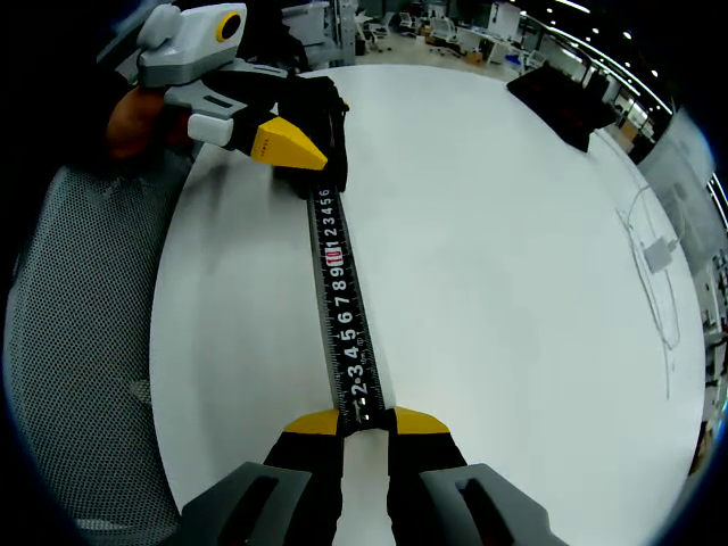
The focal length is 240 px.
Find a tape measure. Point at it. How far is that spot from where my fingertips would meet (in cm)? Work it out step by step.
Where the fingertips would meet: at (372, 399), depth ≈ 12.5 cm
Tape measure: at (345, 329), depth ≈ 11.9 cm
Ahead = object depth - fingertip depth = 11.9 - 12.5 = -0.6 cm
Right of the fingertips ≈ -1.4 cm
Down from the fingertips ≈ -4.2 cm
Straight-line distance = √(ahead² + right² + down²) = √((-0.6)² + (-1.4)² + (-4.2)²) = 4.5 cm
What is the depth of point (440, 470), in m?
0.06
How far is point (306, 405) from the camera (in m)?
0.12
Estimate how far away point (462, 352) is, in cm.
13.4
